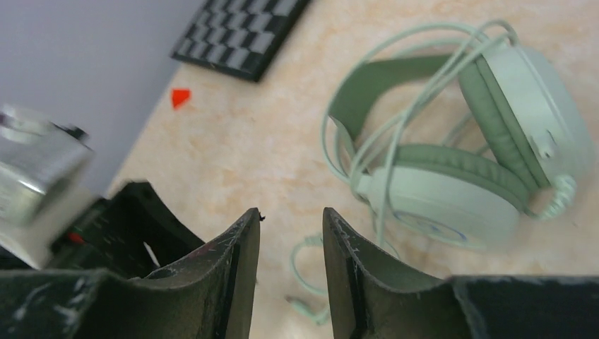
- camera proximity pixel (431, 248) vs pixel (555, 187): pixel (555, 187)
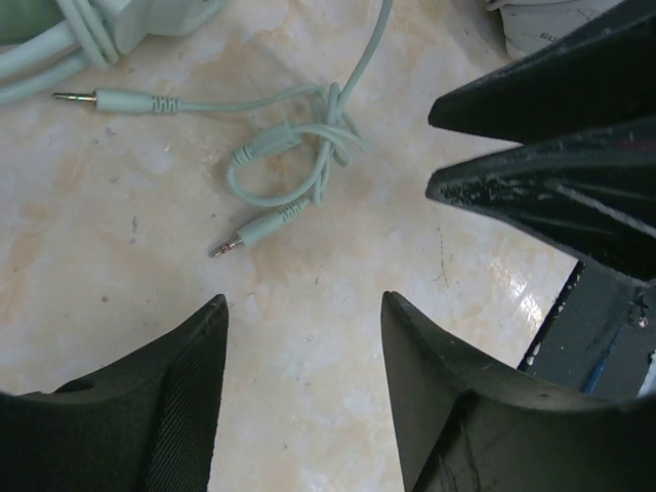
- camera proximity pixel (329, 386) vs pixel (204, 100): pixel (204, 100)
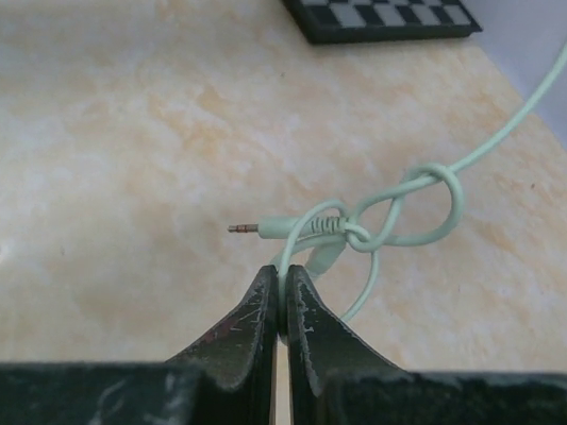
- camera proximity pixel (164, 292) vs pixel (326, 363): pixel (326, 363)
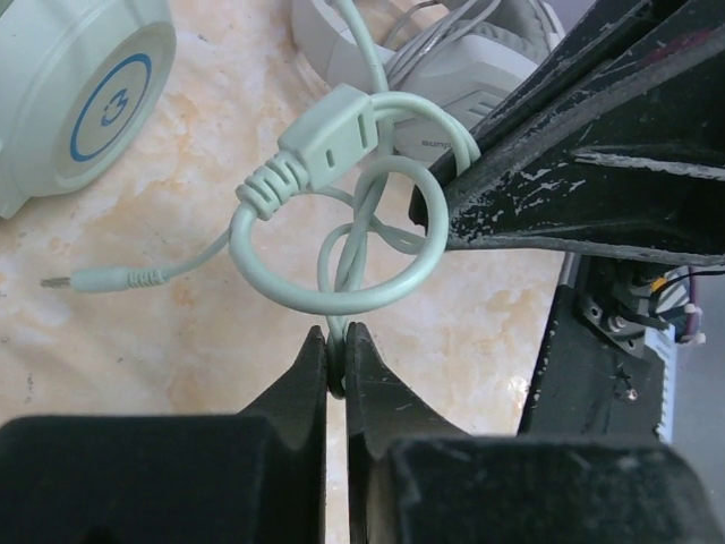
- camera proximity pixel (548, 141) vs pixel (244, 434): pixel (244, 434)
